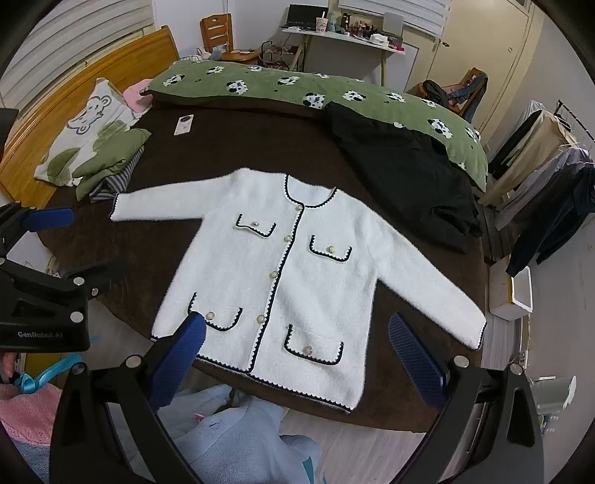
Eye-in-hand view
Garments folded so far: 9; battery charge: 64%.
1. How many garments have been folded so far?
9 garments
2. What is the distance between the camera and the brown bedspread located at (260,148) (cm)? Digits only.
77.2
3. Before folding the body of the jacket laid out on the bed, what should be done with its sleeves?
Fold them inward, smoothing them flat
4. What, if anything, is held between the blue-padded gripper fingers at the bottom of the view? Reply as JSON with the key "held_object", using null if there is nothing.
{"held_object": null}
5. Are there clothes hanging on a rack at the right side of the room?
Yes, several garments hang there
